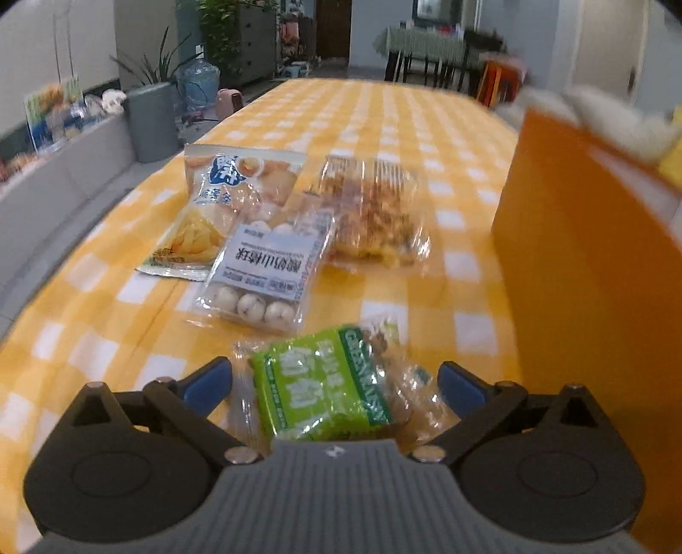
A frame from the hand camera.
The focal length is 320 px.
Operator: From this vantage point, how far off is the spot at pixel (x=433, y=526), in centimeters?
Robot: 3.7
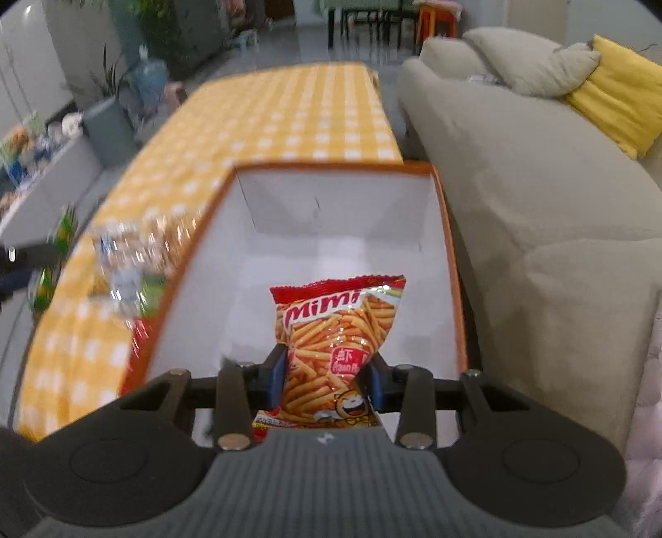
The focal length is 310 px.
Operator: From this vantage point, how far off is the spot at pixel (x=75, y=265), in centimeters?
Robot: 39.6
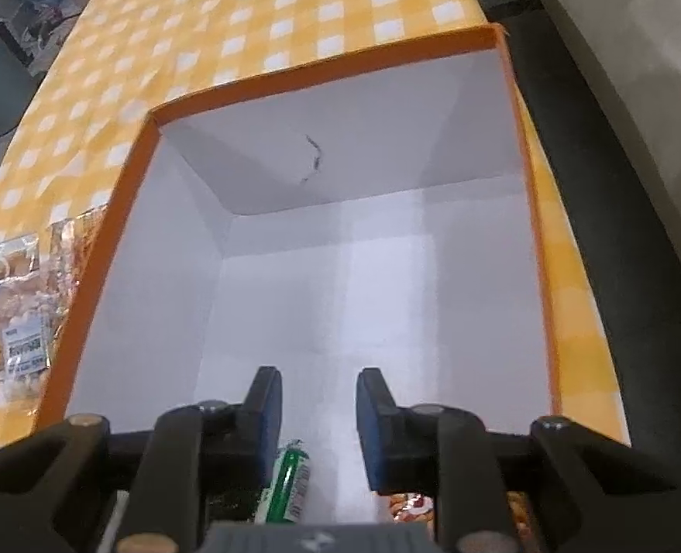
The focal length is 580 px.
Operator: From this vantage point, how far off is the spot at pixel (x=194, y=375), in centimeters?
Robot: 34.2
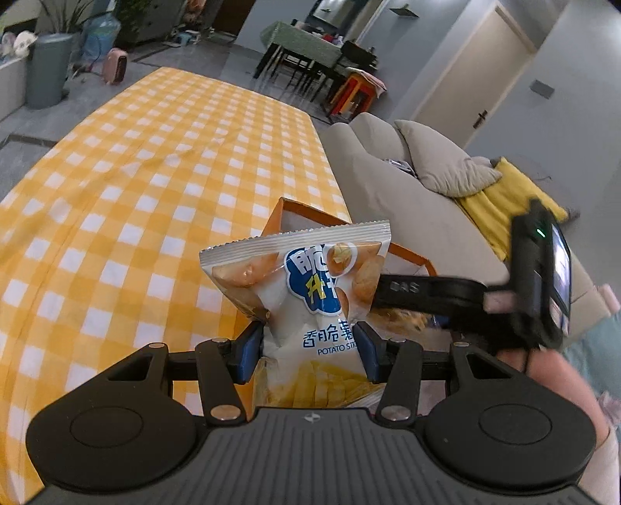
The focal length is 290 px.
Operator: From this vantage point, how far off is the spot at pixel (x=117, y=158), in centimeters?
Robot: 36.1
